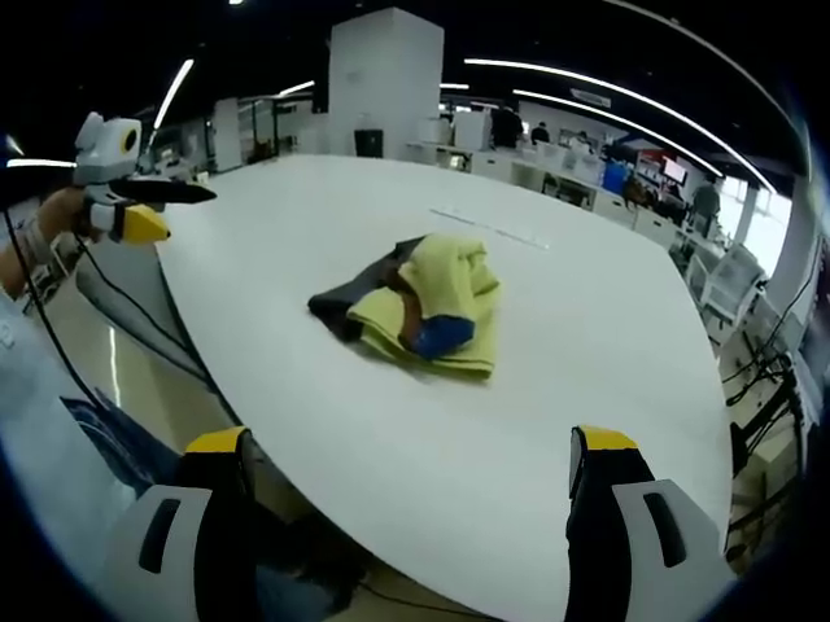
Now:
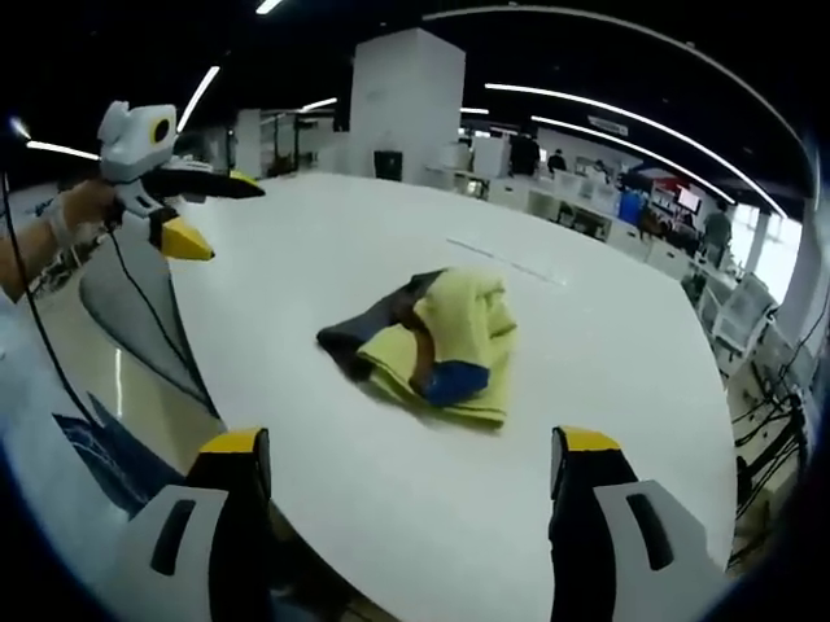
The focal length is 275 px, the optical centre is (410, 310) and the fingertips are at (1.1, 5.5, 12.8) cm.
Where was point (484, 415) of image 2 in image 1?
[472, 366]
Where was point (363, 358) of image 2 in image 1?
[353, 319]
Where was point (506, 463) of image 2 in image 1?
[496, 413]
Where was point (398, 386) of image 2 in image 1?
[388, 343]
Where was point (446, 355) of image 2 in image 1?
[432, 312]
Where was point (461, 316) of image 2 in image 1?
[444, 275]
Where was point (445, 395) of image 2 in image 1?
[433, 349]
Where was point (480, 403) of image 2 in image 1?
[467, 355]
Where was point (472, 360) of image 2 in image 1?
[457, 314]
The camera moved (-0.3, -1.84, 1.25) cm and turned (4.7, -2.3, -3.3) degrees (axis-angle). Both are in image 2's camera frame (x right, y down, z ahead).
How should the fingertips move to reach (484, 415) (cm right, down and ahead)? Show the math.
Same point in image 1: (472, 366)
Lens distortion: too large to triangulate
Estimated depth ≈ 23.4 cm
Right of the camera ≈ 6.8 cm
Down from the camera ≈ 9.6 cm
From the fingertips = (right, down, depth) − fingertips = (6.8, 9.6, 23.4) − (1.1, 5.5, 12.8) = (5.7, 4.1, 10.6) cm
Between the fingers? no
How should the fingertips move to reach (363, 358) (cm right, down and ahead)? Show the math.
Same point in image 1: (353, 319)
Lens distortion: small
With the camera's turn undone = (353, 319) rotated by (-4.7, 2.3, 3.3) degrees = (363, 339)
Disparity in y = 339 − 358 = -19 px
Pixels from centre = 339 − 310 = 29 px
Depth = (focal length × move down − pixels from centre × move ahead) / disparity = (275 × (-1.84) − 29 × 1.25) / (-19) = (-506 − 36.25) / (-19) = -542.25 / (-19) = 28.5 cm
Right of the camera = (x − centre x) × depth / focal length = (363 − 410) × 28.5 / 275 = -4.9 cm
Down from the camera = (y − centre y) × depth / focal length = (358 − 310) × 28.5 / 275 = 5.0 cm
From the fingertips = (right, down, depth) − fingertips = (-4.9, 5.0, 28.5) − (1.1, 5.5, 12.8) = (-6.0, -0.5, 15.7) cm
Between the fingers? no
